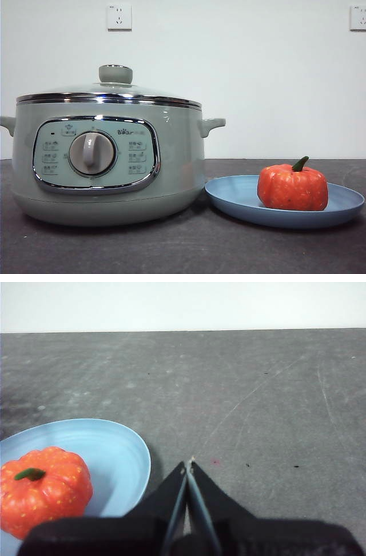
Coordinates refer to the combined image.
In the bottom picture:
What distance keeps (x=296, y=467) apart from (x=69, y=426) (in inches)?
11.06

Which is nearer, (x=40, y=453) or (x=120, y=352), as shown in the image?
(x=40, y=453)

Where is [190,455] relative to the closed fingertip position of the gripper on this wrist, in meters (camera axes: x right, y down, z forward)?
(0.004, 0.019, 0.178)

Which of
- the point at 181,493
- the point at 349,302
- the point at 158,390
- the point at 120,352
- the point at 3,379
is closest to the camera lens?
the point at 181,493

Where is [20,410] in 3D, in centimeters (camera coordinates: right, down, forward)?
(-26.4, -1.3, 41.0)

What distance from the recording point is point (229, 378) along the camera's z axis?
0.477 metres

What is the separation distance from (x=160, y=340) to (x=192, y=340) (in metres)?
0.084

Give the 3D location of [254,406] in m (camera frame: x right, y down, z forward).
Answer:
(0.103, -0.019, 0.395)

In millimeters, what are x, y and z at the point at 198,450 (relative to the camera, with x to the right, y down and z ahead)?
(13, 40, 318)

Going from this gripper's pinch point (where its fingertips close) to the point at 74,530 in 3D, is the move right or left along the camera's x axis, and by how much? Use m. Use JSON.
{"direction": "left", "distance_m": 0.023}

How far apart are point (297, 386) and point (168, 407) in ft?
0.730

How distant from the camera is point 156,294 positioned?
0.695 m

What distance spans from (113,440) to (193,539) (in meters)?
0.248

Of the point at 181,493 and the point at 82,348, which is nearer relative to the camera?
the point at 181,493

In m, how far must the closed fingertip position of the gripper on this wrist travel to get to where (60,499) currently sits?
0.128

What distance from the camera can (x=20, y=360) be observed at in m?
0.585

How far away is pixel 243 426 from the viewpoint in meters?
0.355

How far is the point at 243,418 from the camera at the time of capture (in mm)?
369

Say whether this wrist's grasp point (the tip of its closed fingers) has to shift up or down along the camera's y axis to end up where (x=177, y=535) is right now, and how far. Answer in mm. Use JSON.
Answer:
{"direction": "down", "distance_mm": 18}

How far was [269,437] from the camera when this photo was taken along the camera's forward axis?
0.331m

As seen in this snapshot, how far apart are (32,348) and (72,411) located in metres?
0.378

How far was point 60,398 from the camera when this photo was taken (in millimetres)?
436

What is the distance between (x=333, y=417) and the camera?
360 mm

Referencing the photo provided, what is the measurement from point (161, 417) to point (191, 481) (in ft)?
0.909

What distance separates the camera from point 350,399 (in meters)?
0.398

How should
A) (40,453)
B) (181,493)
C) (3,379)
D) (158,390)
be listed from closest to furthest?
(181,493) < (40,453) < (158,390) < (3,379)

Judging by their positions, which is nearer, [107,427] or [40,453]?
[40,453]
